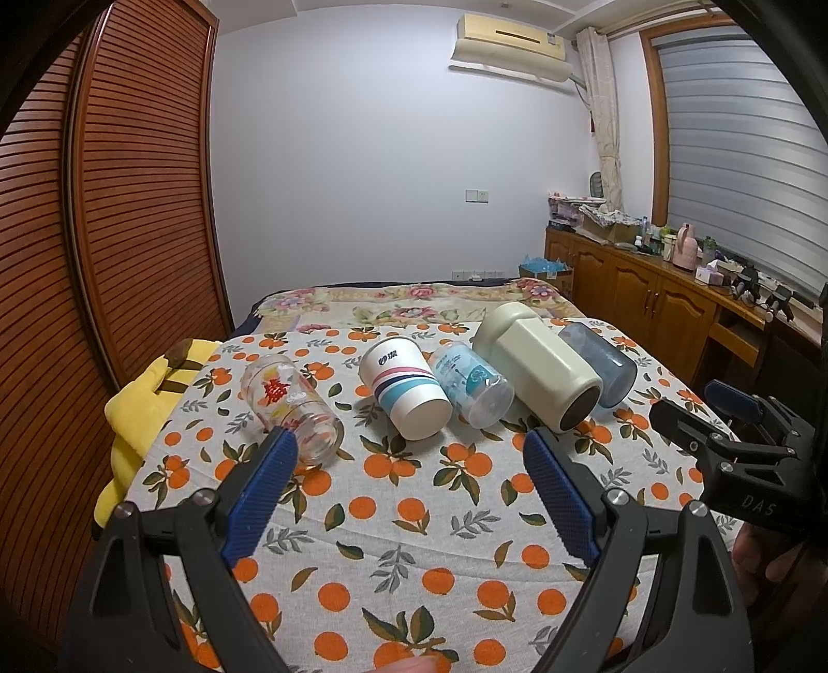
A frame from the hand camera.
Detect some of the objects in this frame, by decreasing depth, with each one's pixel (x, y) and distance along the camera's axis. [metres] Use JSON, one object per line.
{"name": "cardboard box", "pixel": [563, 281], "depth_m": 1.905}
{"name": "wooden cabinet", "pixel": [591, 263], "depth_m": 1.741}
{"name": "cardboard box", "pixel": [617, 233], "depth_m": 1.511}
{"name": "wooden cabinet", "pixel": [632, 287], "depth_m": 1.399}
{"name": "clear plastic cup", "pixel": [618, 372], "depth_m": 0.286}
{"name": "white striped paper cup", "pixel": [398, 374], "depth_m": 0.280}
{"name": "clear plastic cup", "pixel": [483, 395], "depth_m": 0.272}
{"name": "clear plastic cup", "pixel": [272, 385], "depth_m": 0.256}

